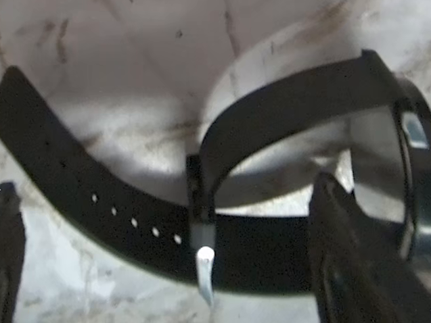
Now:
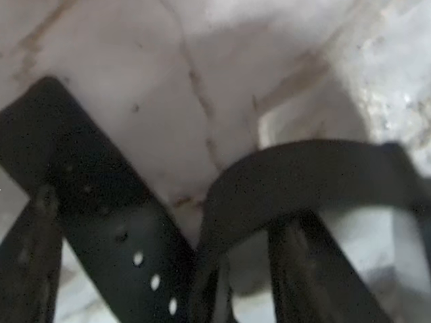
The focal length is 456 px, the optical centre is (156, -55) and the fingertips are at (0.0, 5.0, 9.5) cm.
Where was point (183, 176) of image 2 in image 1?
[208, 100]
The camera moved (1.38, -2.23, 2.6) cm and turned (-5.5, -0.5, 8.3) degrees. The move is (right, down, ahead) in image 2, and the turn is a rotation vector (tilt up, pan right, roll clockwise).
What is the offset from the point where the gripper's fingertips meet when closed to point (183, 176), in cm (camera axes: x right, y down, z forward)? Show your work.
In image 1: (208, 100)
Lens distortion: small
Without the rotation = (208, 100) rotated by (5.5, 0.5, -8.3) degrees = (229, 44)
Shift in y = 44 − 176 = -132 px
Pixels from centre = 44 − (-55) = 99 px
Depth = (focal length × move down − pixels from centre × move ahead) ÷ shift = (456 × (-2.23) − 99 × 2.6) ÷ (-132) = (-1016.88 − 257.4) ÷ (-132) = -1274.28 ÷ (-132) = 9.7 cm
Right of the camera ≈ 0.6 cm
Down from the camera ≈ 4.6 cm
Offset = (right, down, depth) − fingertips = (0.6, 4.6, 9.7) − (0.0, 5.0, 9.5) = (0.6, -0.4, 0.2) cm
Is that point where the fingertips would close? yes
